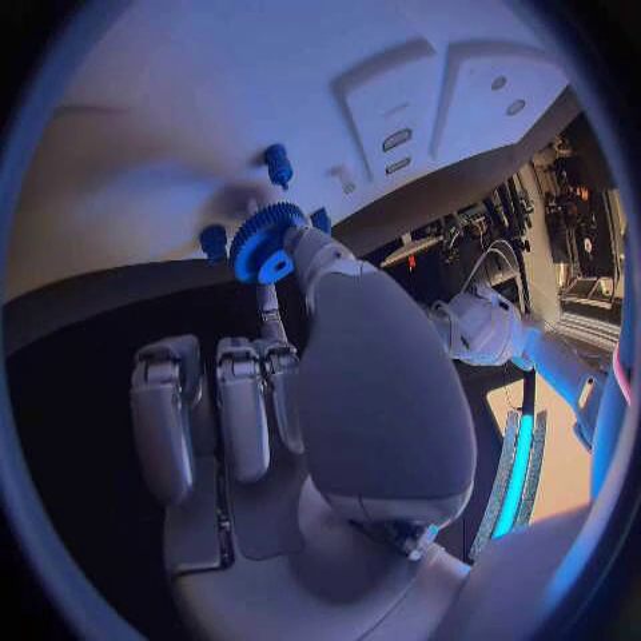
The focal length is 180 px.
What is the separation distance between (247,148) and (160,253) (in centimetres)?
9.7

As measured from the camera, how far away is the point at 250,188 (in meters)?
0.11

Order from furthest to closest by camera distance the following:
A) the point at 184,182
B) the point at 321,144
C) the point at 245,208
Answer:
the point at 245,208
the point at 321,144
the point at 184,182

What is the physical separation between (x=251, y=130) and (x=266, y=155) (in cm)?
1.9

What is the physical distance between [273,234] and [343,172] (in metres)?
0.08

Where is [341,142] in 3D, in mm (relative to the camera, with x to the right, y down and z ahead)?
(17, -94, 96)

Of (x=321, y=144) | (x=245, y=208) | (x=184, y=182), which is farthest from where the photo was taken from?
(x=245, y=208)

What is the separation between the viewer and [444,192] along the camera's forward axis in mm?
246

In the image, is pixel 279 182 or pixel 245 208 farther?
pixel 245 208

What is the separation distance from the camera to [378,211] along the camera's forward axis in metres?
0.25

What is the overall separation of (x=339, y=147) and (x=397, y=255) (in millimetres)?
1556

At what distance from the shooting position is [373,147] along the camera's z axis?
10.0 centimetres

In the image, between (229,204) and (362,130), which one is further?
(229,204)

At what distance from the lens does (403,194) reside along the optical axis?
214mm

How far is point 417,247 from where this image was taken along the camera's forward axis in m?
1.29

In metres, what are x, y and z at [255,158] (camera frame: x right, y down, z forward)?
(-0.034, -0.074, 0.084)

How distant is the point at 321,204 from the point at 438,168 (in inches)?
6.00

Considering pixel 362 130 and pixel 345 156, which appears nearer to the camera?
pixel 362 130

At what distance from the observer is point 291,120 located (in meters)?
0.07

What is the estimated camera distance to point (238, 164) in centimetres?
8.2

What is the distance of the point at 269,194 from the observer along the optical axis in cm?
12.1

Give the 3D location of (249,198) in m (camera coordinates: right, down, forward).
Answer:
(-0.048, -0.071, 0.114)

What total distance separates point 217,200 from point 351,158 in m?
0.10
